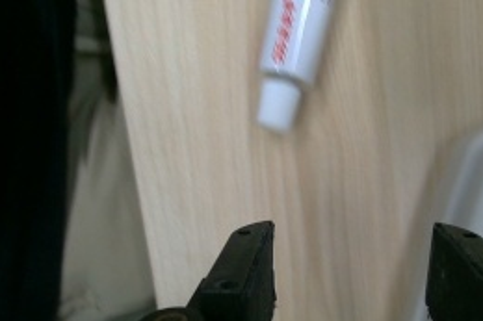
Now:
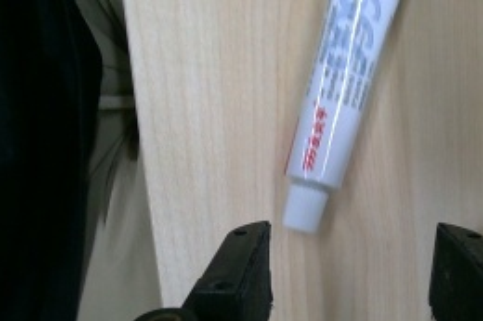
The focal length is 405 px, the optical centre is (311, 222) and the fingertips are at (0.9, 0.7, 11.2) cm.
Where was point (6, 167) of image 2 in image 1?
out of view
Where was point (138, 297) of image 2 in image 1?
[123, 235]
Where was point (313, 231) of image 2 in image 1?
[288, 128]
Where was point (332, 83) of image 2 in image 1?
out of view
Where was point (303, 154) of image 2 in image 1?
[275, 48]
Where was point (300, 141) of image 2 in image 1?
[270, 34]
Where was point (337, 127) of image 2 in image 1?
[306, 19]
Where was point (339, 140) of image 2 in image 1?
[309, 32]
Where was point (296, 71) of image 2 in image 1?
out of view
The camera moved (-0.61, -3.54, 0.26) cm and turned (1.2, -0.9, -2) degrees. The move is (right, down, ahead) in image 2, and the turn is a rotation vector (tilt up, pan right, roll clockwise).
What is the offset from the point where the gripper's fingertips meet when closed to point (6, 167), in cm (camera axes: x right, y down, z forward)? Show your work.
Same point in image 1: out of view, so can't triangulate
Estimated depth ≈ 19.1 cm
Right of the camera = (x - centre x) · depth / focal length = (6 - 311) · 19.1 / 405 = -14.4 cm
Down from the camera = (y - centre y) · depth / focal length = (167 - 222) · 19.1 / 405 = -2.6 cm
Offset = (right, down, depth) - fingertips = (-14.4, -2.6, 19.1) - (0.9, 0.7, 11.2) = (-15.3, -3.3, 7.9) cm
Is that point where the fingertips would close? no
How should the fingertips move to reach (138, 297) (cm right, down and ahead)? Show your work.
Same point in image 1: (123, 235)
Lens distortion: small
With the camera's turn undone = (123, 235) rotated by (-1.2, 0.9, 2) degrees = (130, 237)
Disparity in y = 237 - 297 = -60 px
Pixels from centre = 237 - 222 = 15 px
Depth = (focal length · move down - pixels from centre · move ahead) / disparity = (405 · (-3.54) - 15 · 0.26) / (-60) = (-1433.7 - 3.9) / (-60) = -1437.6 / (-60) = 24.0 cm
Right of the camera = (x - centre x) · depth / focal length = (138 - 311) · 24.0 / 405 = -10.3 cm
Down from the camera = (y - centre y) · depth / focal length = (297 - 222) · 24.0 / 405 = 4.4 cm
Offset = (right, down, depth) - fingertips = (-10.3, 4.4, 24.0) - (0.9, 0.7, 11.2) = (-11.2, 3.7, 12.8) cm
Is that point where the fingertips would close? no
